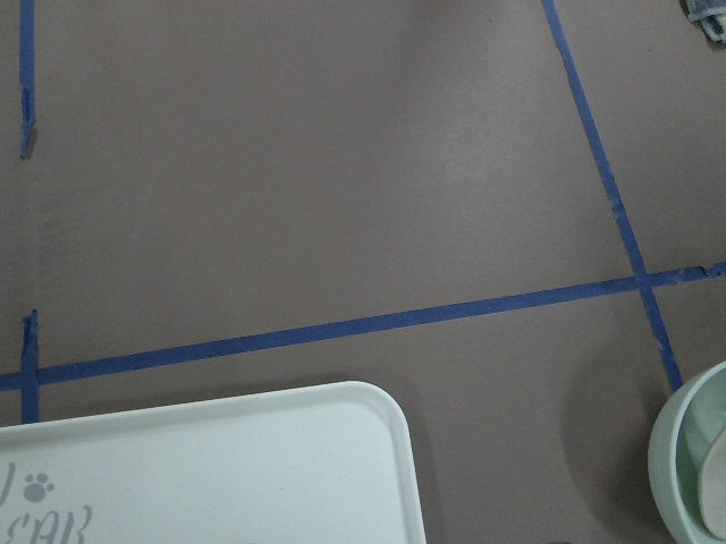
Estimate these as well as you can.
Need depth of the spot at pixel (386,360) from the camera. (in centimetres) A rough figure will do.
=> 33 cm
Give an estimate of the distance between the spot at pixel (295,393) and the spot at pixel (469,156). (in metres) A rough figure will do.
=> 0.21 m
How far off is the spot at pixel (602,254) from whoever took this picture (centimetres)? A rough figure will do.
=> 37 cm
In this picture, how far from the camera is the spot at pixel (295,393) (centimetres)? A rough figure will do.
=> 31 cm
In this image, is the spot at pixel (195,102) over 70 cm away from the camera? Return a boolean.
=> false
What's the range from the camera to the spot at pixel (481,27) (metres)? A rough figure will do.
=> 0.41 m
